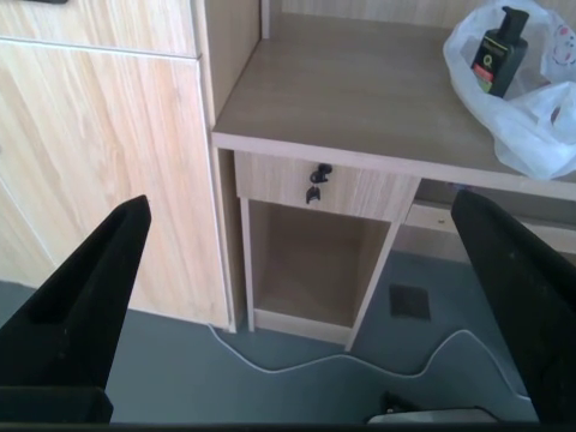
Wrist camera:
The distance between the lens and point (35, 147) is 61 centimeters.
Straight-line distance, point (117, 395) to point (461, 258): 99 centimeters.
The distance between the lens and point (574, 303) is 9 centimeters.
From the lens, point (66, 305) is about 9 centimeters away.
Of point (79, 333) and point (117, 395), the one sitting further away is point (117, 395).
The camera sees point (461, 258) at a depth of 119 centimeters.
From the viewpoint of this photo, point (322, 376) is 96 centimeters away.
